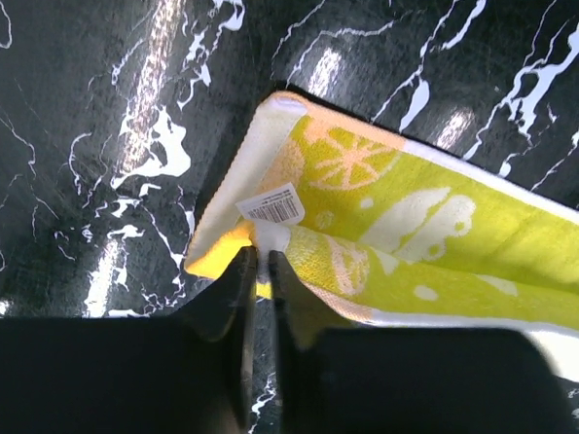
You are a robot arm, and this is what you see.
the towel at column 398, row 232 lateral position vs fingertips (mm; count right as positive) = +81
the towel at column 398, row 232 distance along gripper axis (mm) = 57
